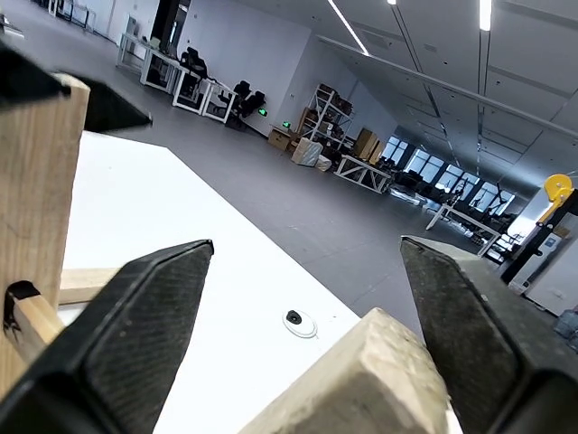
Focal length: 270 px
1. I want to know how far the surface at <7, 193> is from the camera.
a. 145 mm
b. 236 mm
a.
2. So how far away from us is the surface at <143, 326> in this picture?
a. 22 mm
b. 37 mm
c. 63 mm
c.
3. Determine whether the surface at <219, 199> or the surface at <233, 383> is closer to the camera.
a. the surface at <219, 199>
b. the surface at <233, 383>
b.
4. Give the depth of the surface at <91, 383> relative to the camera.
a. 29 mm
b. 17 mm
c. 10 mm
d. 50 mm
d.
